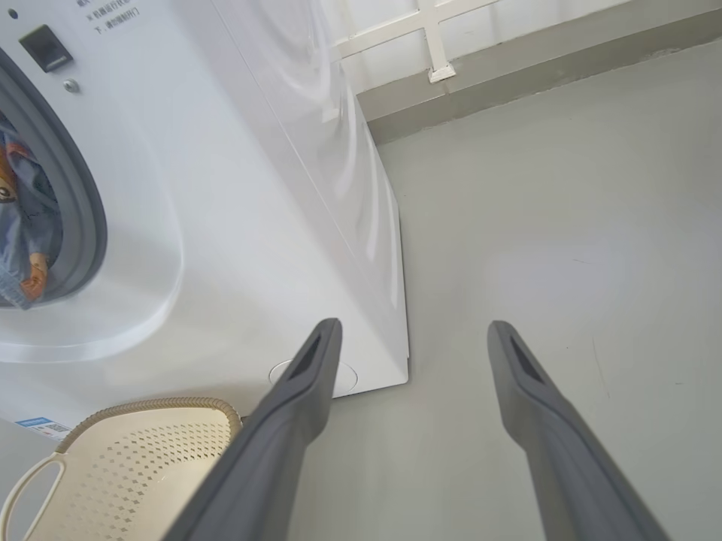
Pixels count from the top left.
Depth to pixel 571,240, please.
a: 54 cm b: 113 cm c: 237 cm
a
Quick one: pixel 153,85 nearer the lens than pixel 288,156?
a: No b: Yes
b
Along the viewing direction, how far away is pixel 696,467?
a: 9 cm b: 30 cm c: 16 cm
b
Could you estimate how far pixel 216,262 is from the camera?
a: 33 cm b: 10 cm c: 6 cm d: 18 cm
a
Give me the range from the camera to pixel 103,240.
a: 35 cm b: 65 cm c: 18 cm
a
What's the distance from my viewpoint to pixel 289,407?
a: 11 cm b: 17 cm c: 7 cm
c
